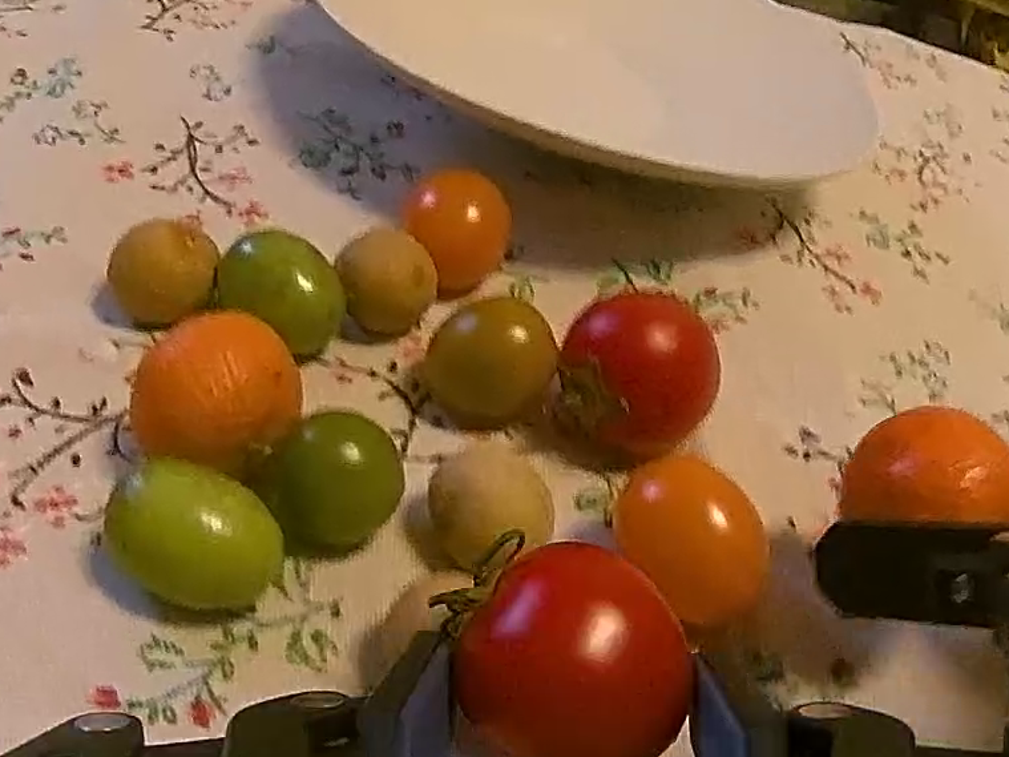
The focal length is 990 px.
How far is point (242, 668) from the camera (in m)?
0.18
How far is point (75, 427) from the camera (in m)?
0.20
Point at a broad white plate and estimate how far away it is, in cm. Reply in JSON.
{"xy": [596, 43], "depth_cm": 37.7}
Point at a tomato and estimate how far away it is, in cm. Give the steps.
Location: (573, 667)
Opposite edges: (489, 598), (673, 740)
Span in the image = sqrt((673 - 489)^2 + (740 - 598)^2) = 232 px
Real span ≈ 3.4 cm
Distance = focal length * real span / span in the image = 990 * 3.4 / 232 = 14.5 cm
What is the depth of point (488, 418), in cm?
23.5
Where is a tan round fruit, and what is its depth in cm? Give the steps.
Location: (388, 277)
Opposite edges: (375, 228), (403, 332)
Span in the image = sqrt((403 - 375)^2 + (332 - 228)^2) = 108 px
Real span ≈ 2.7 cm
Distance = focal length * real span / span in the image = 990 * 2.7 / 108 = 24.8 cm
